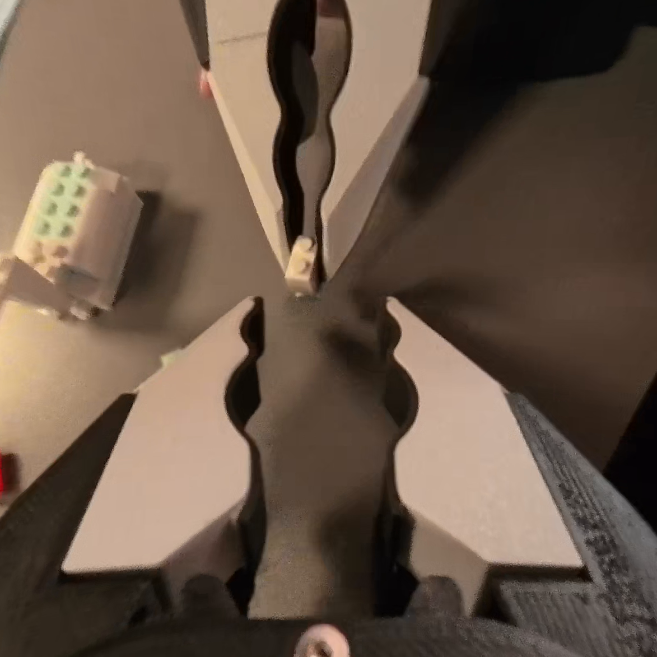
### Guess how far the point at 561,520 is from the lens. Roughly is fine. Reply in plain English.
The camera is separated from the point at 561,520 by 7 cm.

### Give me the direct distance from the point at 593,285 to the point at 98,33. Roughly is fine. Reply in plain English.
The point at 98,33 lies at a distance from the point at 593,285 of about 25 cm.

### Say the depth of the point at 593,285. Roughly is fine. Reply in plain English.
The range from the camera to the point at 593,285 is 16 cm.

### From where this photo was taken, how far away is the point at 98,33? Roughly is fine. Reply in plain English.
From the lens, the point at 98,33 is about 23 cm away.

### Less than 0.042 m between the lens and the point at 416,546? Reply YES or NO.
NO

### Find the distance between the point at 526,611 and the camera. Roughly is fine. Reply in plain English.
The distance from the camera to the point at 526,611 is 6 cm.

